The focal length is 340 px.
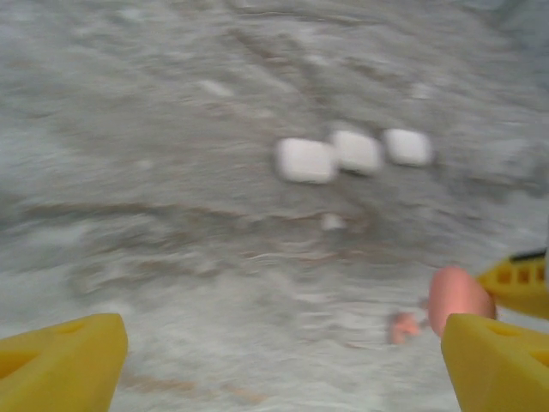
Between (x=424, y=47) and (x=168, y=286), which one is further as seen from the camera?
(x=424, y=47)

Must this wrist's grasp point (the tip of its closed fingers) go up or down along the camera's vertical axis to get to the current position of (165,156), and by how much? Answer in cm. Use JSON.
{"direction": "up", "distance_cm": 7.8}

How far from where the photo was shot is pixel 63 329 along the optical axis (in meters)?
0.080

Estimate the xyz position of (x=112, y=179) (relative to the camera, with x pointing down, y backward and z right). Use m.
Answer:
(-0.021, -0.265, -0.131)

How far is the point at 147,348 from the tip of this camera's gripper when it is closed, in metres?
0.176

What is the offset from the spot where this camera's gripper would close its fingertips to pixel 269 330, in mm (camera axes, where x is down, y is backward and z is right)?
(63, -174, -8)

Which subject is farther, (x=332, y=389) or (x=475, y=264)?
(x=475, y=264)

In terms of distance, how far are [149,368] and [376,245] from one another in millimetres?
230

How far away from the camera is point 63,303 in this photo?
22.1 centimetres

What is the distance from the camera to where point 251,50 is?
38.4 centimetres

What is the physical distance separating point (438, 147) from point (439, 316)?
314 mm

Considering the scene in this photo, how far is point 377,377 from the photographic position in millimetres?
287

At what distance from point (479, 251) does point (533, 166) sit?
0.240 m

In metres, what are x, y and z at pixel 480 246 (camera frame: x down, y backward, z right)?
(0.049, -0.404, 0.245)

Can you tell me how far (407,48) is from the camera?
1.708 feet

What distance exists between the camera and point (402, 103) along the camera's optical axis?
1.498ft

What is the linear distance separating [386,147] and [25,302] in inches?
14.48

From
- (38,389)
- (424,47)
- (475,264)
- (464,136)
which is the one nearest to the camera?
(38,389)

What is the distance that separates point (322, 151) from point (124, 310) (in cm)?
22.2

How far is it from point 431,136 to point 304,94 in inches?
7.54

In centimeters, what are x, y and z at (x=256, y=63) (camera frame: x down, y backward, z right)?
(-16.1, -37.9, -2.5)

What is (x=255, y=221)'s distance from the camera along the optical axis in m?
0.300

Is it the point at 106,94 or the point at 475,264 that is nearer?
the point at 106,94

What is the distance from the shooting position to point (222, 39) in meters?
0.373

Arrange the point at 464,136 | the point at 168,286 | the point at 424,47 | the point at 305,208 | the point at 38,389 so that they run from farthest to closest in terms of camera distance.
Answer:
the point at 424,47
the point at 464,136
the point at 305,208
the point at 168,286
the point at 38,389

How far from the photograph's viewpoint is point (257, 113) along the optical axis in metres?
0.350

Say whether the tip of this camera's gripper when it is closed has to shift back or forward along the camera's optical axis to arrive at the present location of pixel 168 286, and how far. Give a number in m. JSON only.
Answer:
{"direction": "forward", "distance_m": 0.158}
